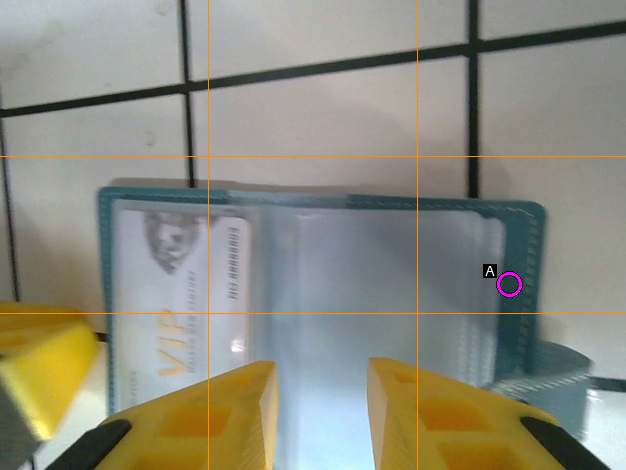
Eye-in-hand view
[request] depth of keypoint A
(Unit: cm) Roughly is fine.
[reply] 11 centimeters
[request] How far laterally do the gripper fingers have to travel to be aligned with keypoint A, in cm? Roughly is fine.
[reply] Right by 5 centimeters
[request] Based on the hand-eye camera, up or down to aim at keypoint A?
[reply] Up
